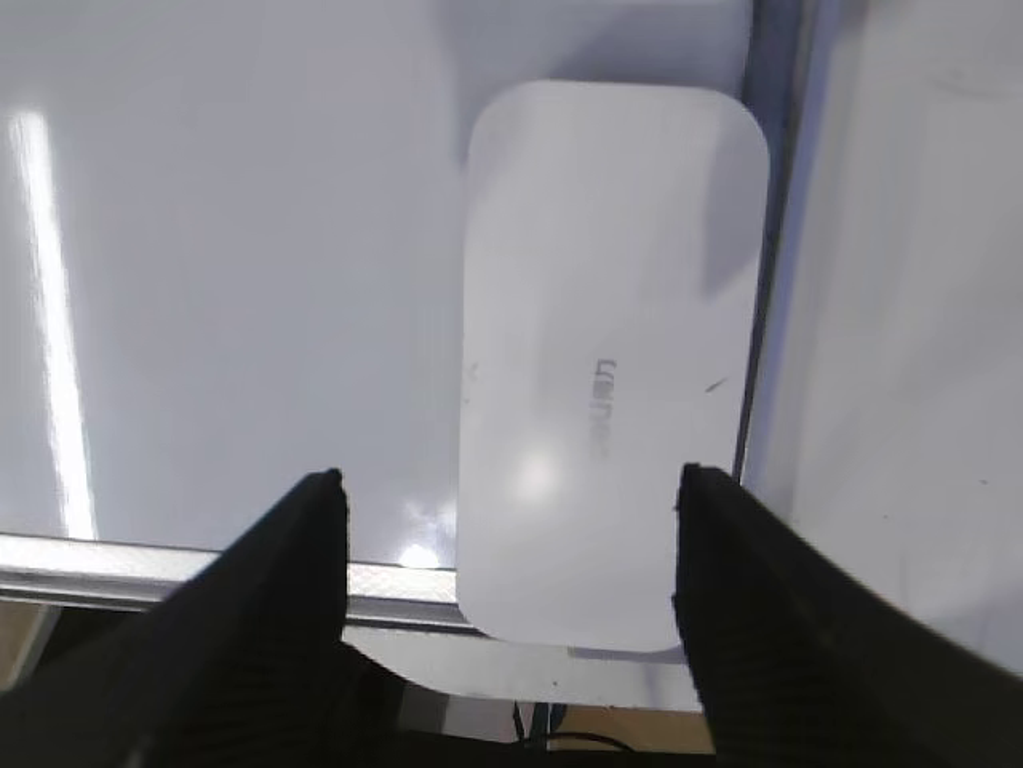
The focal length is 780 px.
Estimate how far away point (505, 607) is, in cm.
19.2
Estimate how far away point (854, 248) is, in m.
0.201
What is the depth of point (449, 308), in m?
0.201
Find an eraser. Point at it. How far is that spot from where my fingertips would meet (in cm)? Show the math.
Where the fingertips would meet: pixel (507, 519), depth ≈ 12.1 cm
Eraser: pixel (608, 354), depth ≈ 16.8 cm
Forward = object depth - fingertip depth = 16.8 - 12.1 = 4.7 cm
Right of the fingertips ≈ 2.1 cm
Down from the fingertips ≈ -2.6 cm
Distance = √(forward² + right² + down²) = √(4.7² + 2.1² + (-2.6)²) = 5.8 cm
